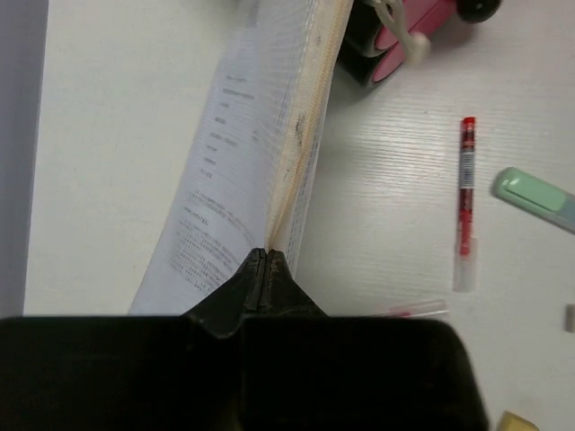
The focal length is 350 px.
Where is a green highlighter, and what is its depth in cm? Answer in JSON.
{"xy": [517, 188], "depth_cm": 26.9}
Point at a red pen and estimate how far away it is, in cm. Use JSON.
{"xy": [465, 241], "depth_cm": 28.6}
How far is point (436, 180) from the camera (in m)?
0.29
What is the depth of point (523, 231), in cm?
28.1
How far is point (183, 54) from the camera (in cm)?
34.5
